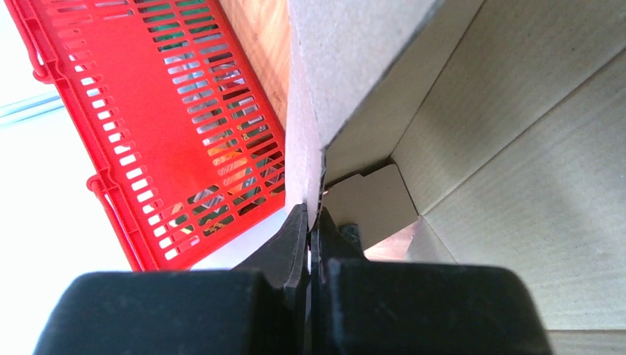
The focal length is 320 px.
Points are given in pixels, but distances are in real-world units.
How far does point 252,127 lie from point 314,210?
34.4 cm

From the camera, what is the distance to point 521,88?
132mm

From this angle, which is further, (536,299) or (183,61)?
(183,61)

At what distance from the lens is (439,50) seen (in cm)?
14.8

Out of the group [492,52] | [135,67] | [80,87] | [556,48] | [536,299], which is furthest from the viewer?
[135,67]

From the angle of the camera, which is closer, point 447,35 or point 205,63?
point 447,35

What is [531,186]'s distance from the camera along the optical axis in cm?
14.7

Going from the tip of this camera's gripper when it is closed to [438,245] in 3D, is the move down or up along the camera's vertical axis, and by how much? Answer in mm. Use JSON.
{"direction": "down", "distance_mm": 34}

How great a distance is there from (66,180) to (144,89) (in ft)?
1.323

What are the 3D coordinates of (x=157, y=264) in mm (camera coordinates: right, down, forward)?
(-175, 102, 363)

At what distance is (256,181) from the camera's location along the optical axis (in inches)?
16.78

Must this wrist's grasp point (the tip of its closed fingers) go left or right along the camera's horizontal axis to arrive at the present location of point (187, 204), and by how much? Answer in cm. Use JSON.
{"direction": "left", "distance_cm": 14.6}

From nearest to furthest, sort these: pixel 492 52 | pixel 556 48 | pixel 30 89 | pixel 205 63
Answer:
pixel 556 48 < pixel 492 52 < pixel 205 63 < pixel 30 89

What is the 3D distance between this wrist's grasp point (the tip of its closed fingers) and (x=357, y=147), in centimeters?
6.3

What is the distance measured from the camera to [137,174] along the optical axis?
0.385m

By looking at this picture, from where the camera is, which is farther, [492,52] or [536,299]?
[536,299]

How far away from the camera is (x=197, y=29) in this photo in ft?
1.467

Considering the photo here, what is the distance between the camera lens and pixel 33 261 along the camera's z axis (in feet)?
2.027

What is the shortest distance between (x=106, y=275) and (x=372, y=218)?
8.04 inches

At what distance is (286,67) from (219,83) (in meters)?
0.134

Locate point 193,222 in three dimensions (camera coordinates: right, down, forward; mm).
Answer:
(-145, 58, 391)

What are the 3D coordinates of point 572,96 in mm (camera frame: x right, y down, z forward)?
(97, -29, 116)

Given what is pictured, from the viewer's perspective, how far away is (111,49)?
0.399 meters

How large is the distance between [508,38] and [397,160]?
4.63 inches

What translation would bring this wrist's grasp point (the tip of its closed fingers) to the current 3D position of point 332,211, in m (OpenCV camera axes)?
(0.021, 0.006, 0.065)

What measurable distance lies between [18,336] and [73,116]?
20.41 inches

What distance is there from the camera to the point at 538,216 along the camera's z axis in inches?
5.93
